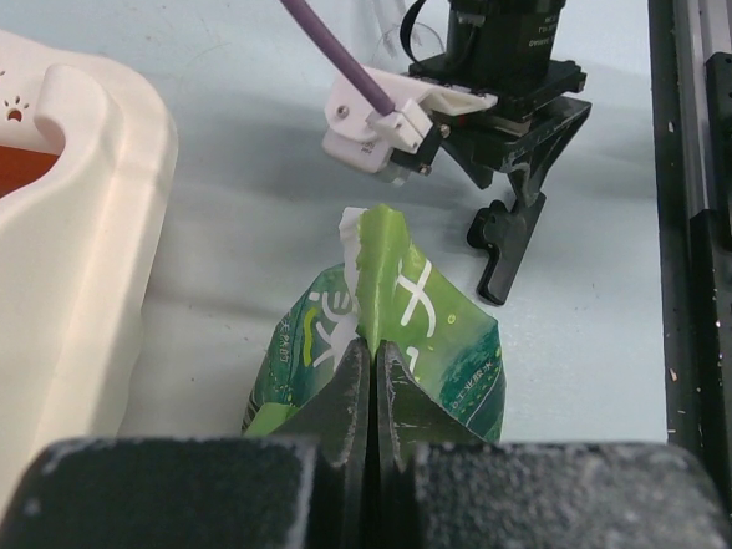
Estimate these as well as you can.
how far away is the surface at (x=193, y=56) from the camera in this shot 40.3 centimeters.
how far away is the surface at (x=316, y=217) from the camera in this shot 36.3 centimeters.
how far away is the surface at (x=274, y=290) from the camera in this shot 34.1 centimeters.
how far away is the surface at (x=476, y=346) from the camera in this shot 20.8 centimeters.
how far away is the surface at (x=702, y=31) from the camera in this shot 46.4 centimeters.
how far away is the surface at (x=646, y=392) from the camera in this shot 33.9 centimeters.
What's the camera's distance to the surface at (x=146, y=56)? 39.9 centimeters.
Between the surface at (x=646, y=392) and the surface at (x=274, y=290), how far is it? 27.5 centimeters.
